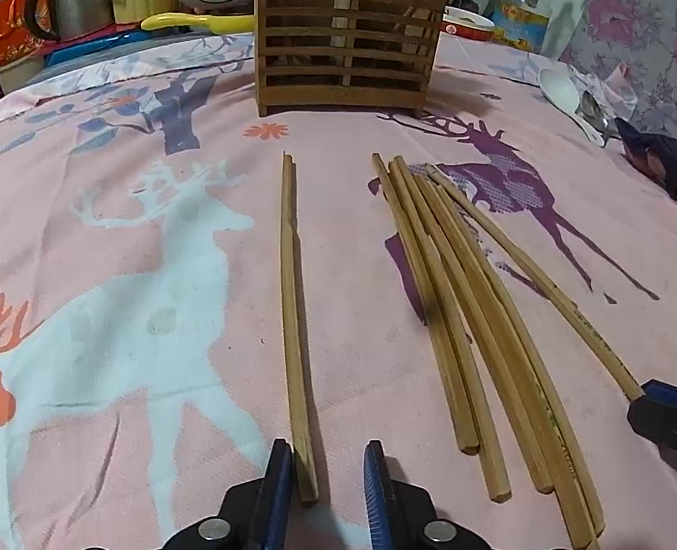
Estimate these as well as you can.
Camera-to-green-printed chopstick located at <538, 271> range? about 20 cm
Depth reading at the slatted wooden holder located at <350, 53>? about 29 cm
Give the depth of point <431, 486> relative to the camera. about 11 cm
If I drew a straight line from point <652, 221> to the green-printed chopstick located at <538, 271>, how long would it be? about 18 cm
